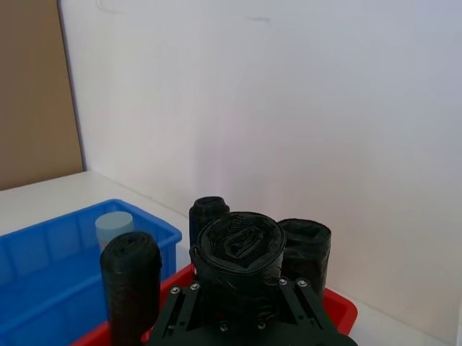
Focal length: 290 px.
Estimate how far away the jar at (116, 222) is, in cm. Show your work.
Actual size: about 5.2 cm
Opposite edges: (97, 235), (131, 214)
Apparent size = sqrt((131 - 97)^2 + (235 - 214)^2) = 40 px
Distance = focal length * actual size / apparent size = 290 * 5.2 / 40 = 37.7 cm
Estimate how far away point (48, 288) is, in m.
0.382
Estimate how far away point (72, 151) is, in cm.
78.3
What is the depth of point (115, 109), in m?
0.648
